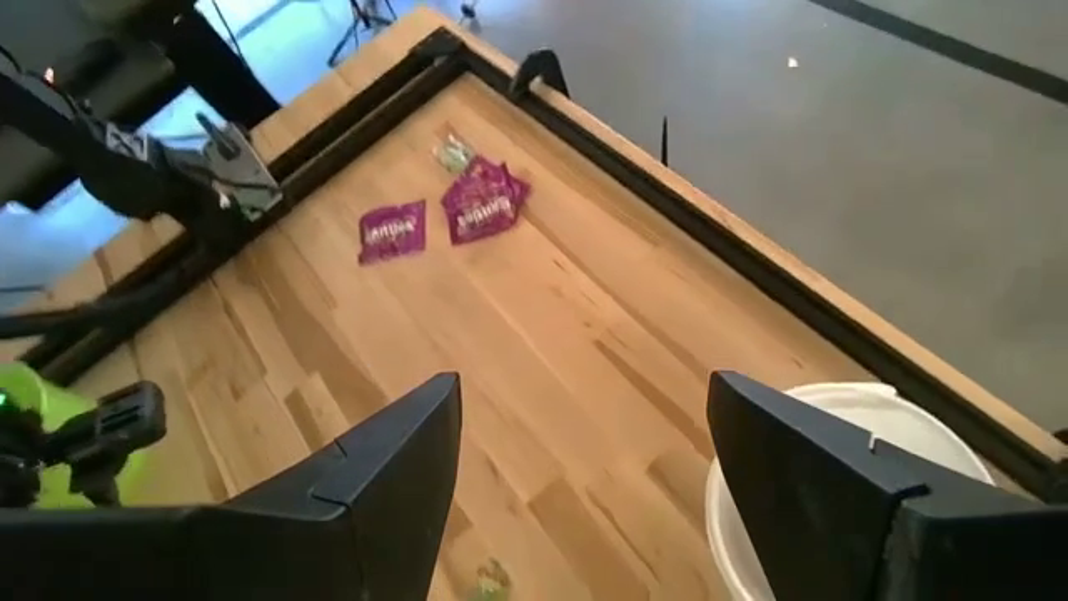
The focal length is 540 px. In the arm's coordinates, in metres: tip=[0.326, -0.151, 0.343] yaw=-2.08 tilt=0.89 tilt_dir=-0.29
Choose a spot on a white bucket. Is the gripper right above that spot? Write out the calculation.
White bucket: at (865, 403)
Going straight down, the gripper lands at: (678, 543)
Error right in the picture ≈ 0.120 m
Error up in the picture ≈ 0.065 m
Picture right, in the arm's axes = (cos(yaw), sin(yaw)) = (cos(-2.08), sin(-2.08)) = (-0.487, -0.873)
Picture up, in the arm's axes = (-sin(yaw), cos(yaw)) = (0.873, -0.487)
Move = error right · picture right + error up · picture up = 0.120 · (-0.487, -0.873) + 0.065 · (0.873, -0.487) = (-0.002, -0.136) m
Goal = tip + move = (0.326, -0.151) + (-0.002, -0.136) = (0.324, -0.287) m
Distance to move = √((-0.002)² + (-0.136)²) = 0.136 m
Lined up (within 0.02 m)? 0.136 ≥ 0.02, so no
